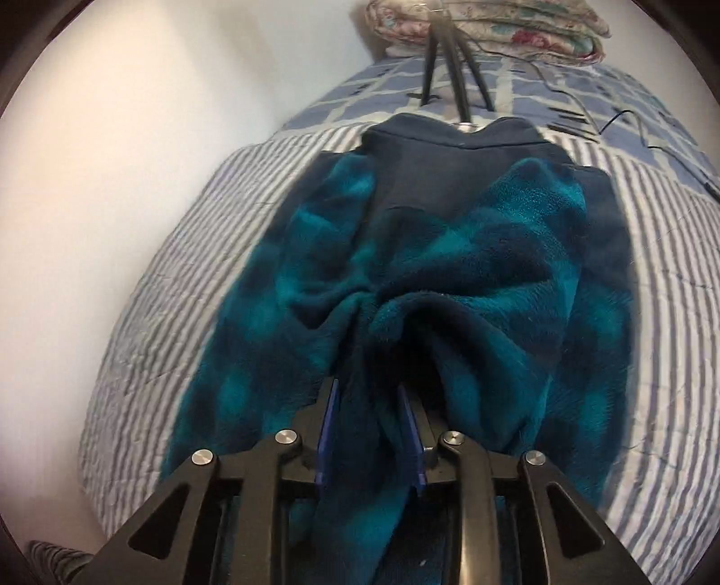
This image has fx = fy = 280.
Question: Where in the image do you see a bed, and how far from the camera (in cm)?
Answer: <149, 288>, 32.0cm

Question: Using depth, how far is the spot at pixel <509, 287> from the spot at pixel <459, 251>?
Answer: 3.0cm

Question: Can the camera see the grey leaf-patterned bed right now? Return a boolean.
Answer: false

